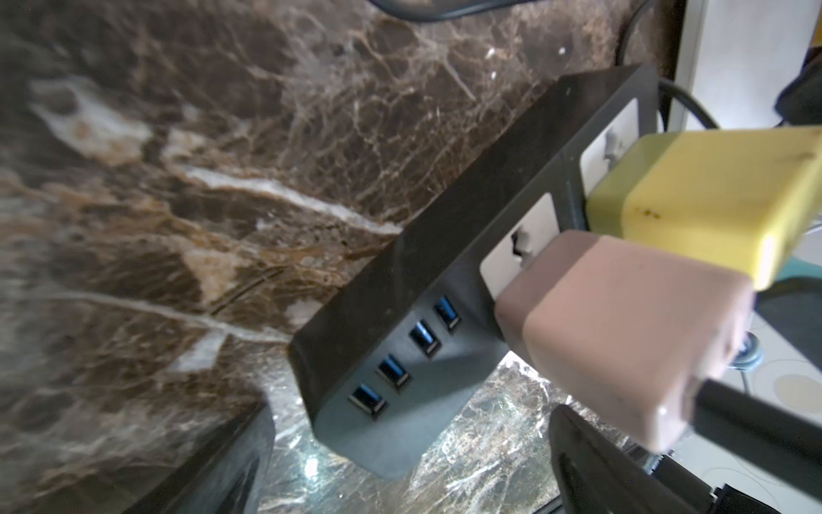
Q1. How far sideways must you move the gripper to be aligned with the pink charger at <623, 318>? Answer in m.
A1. Looks like 0.051 metres right.

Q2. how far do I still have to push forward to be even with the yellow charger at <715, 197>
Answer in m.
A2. The yellow charger at <715, 197> is 0.017 metres ahead.

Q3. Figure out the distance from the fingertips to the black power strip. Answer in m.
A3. That's about 0.033 metres.

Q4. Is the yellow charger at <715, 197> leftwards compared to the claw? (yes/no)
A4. No.

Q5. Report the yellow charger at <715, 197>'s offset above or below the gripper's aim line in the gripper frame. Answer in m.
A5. Shift 0.066 metres up.

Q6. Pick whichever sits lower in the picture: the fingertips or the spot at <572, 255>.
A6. In the picture, the fingertips appear lower than the spot at <572, 255>.

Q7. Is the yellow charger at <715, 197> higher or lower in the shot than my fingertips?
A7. In the shot, the yellow charger at <715, 197> appears higher than the fingertips.

